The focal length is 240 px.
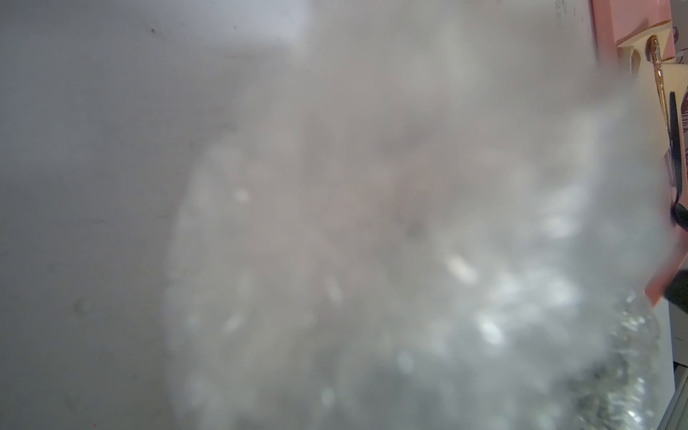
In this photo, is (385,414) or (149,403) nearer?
(149,403)

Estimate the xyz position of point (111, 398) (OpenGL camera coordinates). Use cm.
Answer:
(-6.8, -5.2, -7.1)

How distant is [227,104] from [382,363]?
0.124 m

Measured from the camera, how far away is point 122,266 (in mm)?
72

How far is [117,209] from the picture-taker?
0.072 meters

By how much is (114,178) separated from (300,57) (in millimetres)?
75

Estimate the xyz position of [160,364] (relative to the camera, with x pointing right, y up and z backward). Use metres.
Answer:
(-0.058, -0.046, -0.076)

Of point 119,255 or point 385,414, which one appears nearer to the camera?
point 119,255

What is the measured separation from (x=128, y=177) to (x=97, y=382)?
56 millimetres

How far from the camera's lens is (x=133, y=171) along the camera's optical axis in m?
0.073

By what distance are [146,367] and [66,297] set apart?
29 millimetres

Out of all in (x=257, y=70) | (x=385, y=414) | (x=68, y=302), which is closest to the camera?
(x=68, y=302)

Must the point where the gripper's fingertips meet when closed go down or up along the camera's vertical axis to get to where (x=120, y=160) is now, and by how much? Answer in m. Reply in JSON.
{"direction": "up", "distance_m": 0.064}

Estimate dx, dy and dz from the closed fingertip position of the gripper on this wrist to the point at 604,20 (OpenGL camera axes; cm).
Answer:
(26.6, 23.2, -14.9)

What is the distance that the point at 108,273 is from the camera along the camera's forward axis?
7.1cm

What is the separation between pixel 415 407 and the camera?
61 millimetres

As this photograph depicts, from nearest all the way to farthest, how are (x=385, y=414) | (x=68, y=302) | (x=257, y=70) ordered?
(x=68, y=302), (x=257, y=70), (x=385, y=414)

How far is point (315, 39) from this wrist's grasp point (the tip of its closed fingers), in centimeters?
11.8

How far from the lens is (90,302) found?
6.9 centimetres

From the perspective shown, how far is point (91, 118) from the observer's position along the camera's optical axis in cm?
6.9

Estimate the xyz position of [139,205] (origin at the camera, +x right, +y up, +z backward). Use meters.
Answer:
(-0.063, 0.001, -0.074)

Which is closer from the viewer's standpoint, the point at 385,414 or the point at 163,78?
the point at 163,78

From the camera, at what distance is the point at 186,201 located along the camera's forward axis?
0.080m

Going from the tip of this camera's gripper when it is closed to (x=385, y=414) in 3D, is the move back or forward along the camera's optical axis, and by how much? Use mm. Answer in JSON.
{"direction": "forward", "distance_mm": 21}

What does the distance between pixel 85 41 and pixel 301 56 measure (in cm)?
6.5

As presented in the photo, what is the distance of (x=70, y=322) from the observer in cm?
6.7

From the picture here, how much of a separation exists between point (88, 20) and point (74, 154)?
1.45 inches
